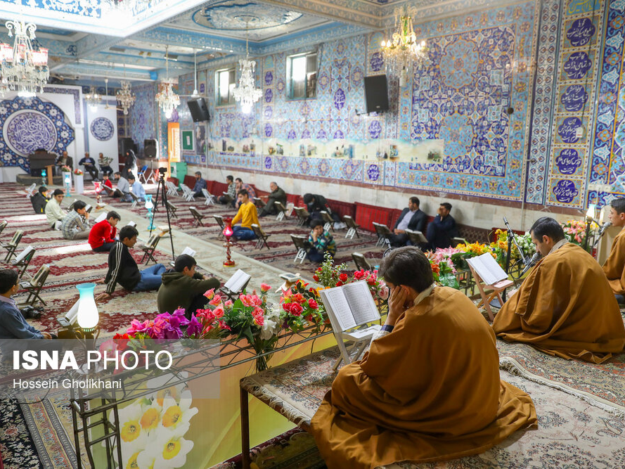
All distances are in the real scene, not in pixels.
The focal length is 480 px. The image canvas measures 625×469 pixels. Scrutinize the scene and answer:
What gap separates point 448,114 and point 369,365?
741 cm

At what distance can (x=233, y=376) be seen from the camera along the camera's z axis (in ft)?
11.0

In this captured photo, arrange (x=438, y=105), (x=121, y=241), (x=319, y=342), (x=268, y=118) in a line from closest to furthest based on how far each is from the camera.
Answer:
(x=319, y=342)
(x=121, y=241)
(x=438, y=105)
(x=268, y=118)

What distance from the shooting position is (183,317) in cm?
327

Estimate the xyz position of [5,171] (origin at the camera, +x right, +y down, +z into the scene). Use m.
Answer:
(-12.69, -2.59, 20.20)

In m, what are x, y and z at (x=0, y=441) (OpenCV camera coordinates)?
(-2.14, 1.42, 3.35)

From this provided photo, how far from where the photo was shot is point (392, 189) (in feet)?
33.5

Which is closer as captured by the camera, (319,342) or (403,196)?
(319,342)

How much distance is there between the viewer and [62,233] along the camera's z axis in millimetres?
9830

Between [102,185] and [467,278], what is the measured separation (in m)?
14.4

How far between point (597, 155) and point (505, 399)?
5.57 metres

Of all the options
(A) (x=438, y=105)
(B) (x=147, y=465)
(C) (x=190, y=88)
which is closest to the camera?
(B) (x=147, y=465)

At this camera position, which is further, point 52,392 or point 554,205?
point 554,205

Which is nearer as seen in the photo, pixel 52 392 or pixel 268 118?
pixel 52 392

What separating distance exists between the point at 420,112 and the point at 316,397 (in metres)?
7.54

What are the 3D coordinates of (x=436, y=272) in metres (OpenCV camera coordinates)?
(1.29, 0.39, 4.93)

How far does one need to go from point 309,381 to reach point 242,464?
67cm

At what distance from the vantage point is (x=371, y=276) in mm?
3991

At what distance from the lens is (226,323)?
10.6ft

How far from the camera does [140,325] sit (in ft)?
10.2

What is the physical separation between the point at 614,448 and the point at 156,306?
4.97m

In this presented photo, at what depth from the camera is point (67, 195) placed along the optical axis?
645 inches

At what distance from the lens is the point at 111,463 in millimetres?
2761
